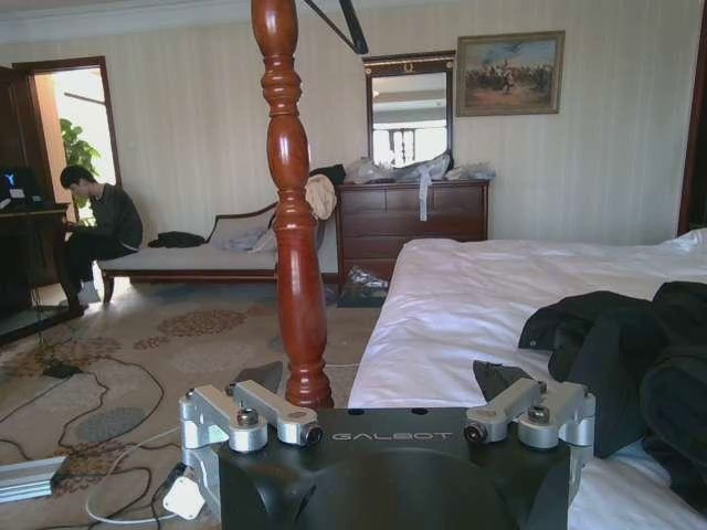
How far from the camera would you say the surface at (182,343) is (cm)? 258.4 cm
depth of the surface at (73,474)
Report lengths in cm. 140.8 cm
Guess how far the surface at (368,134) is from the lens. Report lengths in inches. 146.0 in
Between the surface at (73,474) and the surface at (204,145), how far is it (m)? 3.202 m
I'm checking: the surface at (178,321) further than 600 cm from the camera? no
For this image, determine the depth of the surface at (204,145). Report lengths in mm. 3995 mm
